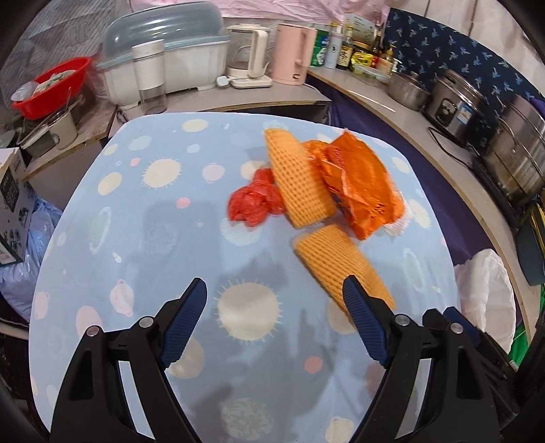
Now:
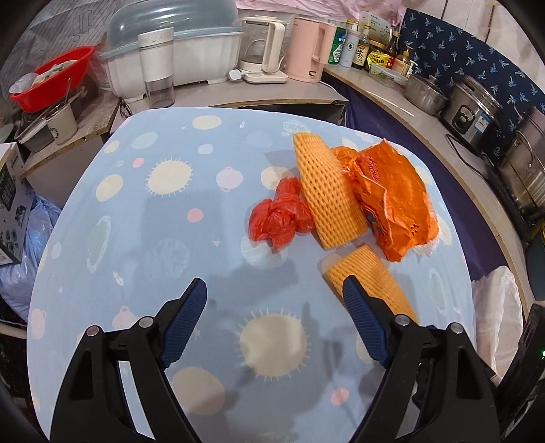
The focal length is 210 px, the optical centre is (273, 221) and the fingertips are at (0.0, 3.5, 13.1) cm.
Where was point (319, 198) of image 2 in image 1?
[287, 183]
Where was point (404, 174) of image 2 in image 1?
[364, 158]
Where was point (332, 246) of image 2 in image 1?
[302, 225]
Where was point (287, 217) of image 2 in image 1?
[259, 198]
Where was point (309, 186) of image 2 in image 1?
[279, 173]
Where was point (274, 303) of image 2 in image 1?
[249, 274]
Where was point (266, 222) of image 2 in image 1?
[241, 203]
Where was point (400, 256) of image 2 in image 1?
[366, 232]
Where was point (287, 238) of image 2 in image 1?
[260, 217]
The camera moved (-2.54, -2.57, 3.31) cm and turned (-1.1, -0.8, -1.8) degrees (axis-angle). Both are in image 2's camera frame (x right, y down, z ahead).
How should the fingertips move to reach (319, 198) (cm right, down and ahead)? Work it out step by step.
Same point in image 1: (287, 183)
Lens distortion: small
Corrected for the turn = (287, 183) rotated by (1.1, 0.8, 1.8) degrees = (291, 179)
Parallax in x = 291 − 319 = -28 px
Pixels from centre = 291 − 273 = 18 px
Depth = (focal length × move right − pixels from centre × move ahead) ÷ parallax = (210 × (-2.54) − 18 × 3.31) ÷ (-28) = (-533.4 − 59.58) ÷ (-28) = -592.98 ÷ (-28) = 21.2 cm
Right of the camera = (x − centre x) × depth ÷ focal length = (319 − 273) × 21.2 ÷ 210 = 4.6 cm
Down from the camera = (y − centre y) × depth ÷ focal length = (198 − 221) × 21.2 ÷ 210 = -2.3 cm
From the fingertips = (right, down, depth) − fingertips = (4.6, -2.3, 21.2) − (0.0, 3.5, 13.1) = (4.6, -5.8, 8.1) cm
Would the fingertips close on that exact spot? no
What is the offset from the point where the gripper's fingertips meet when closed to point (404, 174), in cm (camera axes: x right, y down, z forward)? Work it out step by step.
Same point in image 1: (364, 158)
Lens distortion: too large to triangulate
Depth by eye ≈ 19.2 cm
Right of the camera ≈ 14.2 cm
Down from the camera ≈ -5.1 cm
From the fingertips = (right, down, depth) − fingertips = (14.2, -5.1, 19.2) − (0.0, 3.5, 13.1) = (14.2, -8.6, 6.1) cm
Would the fingertips close on that exact spot? no
